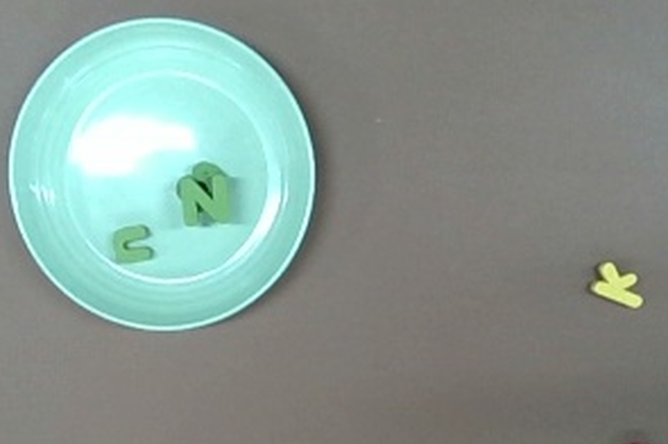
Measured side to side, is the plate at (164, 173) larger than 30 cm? Nope.
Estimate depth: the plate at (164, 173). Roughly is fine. It's about 59 cm away.
